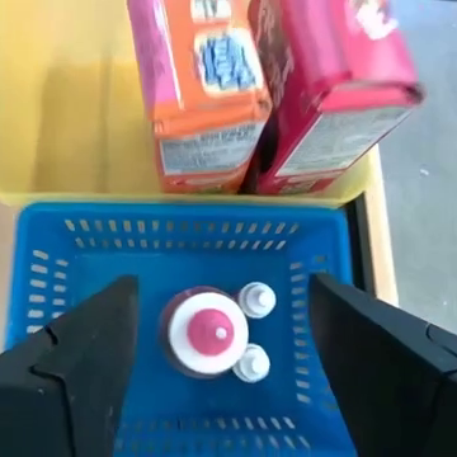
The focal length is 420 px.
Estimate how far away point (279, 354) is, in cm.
23.0
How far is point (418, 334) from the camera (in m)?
0.072
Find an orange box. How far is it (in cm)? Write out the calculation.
Position in the image: (208, 103)
Opposite edges: (145, 102), (264, 82)
Span in pixels = sqrt((264 - 145)^2 + (102 - 82)^2) = 121 px
Actual span ≈ 3.9 cm
Depth = focal length * actual span / span in pixels = 420 * 3.9 / 121 = 13.5 cm
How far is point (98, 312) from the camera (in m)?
0.082
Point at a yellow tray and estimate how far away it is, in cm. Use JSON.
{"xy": [61, 146], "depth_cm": 25.7}
